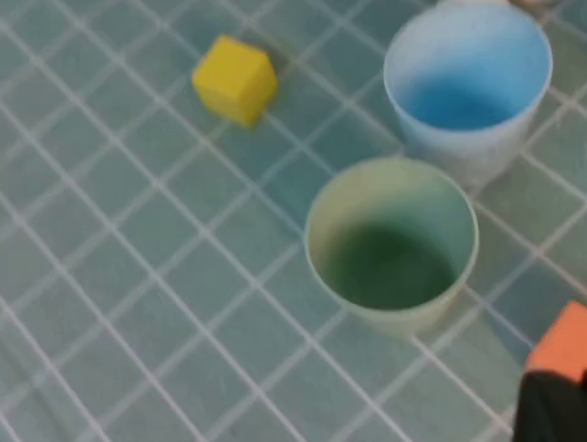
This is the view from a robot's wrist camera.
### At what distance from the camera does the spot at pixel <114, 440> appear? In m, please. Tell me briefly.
Roughly 0.414 m from the viewpoint.

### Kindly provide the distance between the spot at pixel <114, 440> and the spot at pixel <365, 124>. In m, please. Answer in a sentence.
They're about 0.221 m apart.

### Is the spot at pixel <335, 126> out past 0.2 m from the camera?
yes

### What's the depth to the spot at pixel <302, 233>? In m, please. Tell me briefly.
Roughly 0.438 m from the viewpoint.

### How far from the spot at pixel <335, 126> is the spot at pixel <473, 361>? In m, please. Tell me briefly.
Estimated: 0.151 m.

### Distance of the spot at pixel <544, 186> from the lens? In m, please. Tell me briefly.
0.422 m.

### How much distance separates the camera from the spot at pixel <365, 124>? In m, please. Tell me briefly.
Estimated at 0.455 m.

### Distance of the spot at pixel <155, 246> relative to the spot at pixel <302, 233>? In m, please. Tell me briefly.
Somewhere around 0.085 m.

